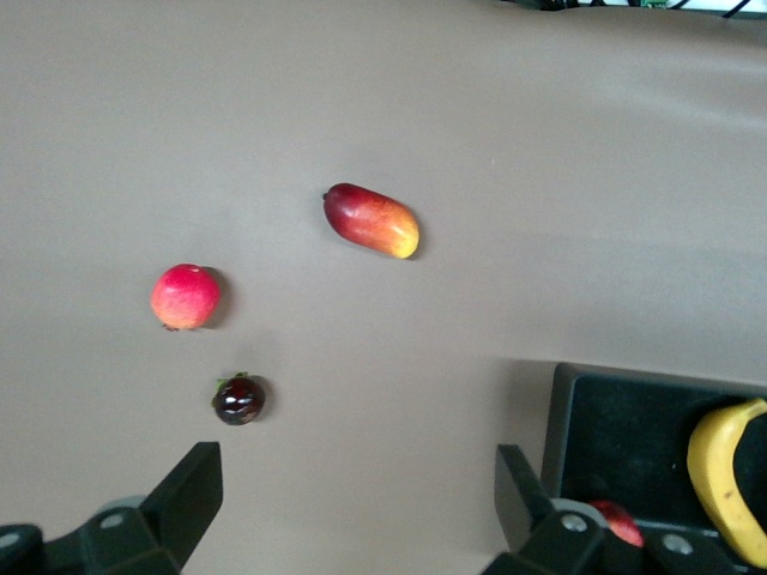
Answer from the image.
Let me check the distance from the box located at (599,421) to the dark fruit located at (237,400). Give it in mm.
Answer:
Just about 437 mm.
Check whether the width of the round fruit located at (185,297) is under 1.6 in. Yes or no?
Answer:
no
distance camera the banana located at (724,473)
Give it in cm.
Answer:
That's 50.1 cm.
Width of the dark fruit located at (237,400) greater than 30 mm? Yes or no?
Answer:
yes
